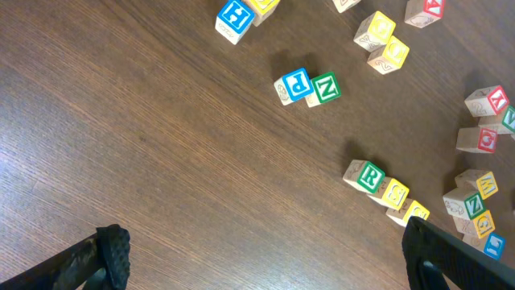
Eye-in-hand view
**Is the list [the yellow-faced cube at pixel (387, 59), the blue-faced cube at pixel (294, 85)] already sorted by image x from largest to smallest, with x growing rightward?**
Yes

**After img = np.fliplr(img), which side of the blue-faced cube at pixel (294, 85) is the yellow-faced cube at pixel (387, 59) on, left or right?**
Left

